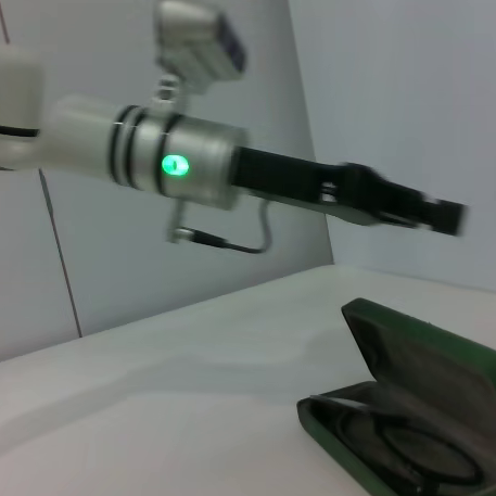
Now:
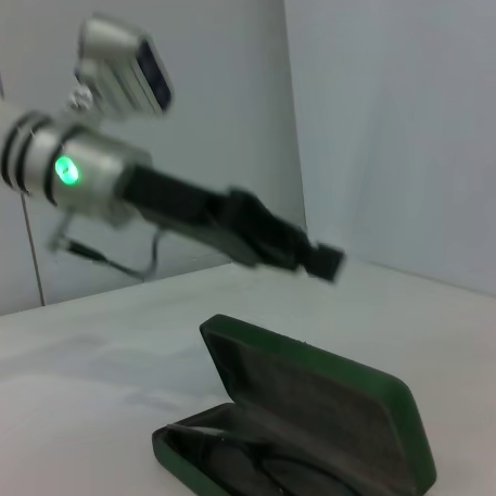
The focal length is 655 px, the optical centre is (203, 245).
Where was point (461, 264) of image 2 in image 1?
[488, 269]
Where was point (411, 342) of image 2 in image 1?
hidden
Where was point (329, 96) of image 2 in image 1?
[344, 115]
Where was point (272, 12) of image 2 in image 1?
[283, 40]
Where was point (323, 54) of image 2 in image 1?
[336, 76]
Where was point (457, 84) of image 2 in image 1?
[470, 95]
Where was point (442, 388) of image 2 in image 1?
hidden
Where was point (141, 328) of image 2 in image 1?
[179, 351]
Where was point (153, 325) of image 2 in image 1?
[190, 347]
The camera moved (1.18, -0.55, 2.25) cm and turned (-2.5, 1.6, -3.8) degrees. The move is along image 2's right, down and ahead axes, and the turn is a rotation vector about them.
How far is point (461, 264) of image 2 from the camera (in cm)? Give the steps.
In image 1: (488, 269)
Lens distortion: small
With the camera's turn undone = (488, 269) rotated by (2.5, -1.6, 3.8) degrees = (465, 258)
Disparity in y = 258 - 264 = -6 px, too small to triangulate
Depth: about 64.1 cm
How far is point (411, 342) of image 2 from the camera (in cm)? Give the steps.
In image 1: hidden, so can't triangulate
Depth: about 54.7 cm
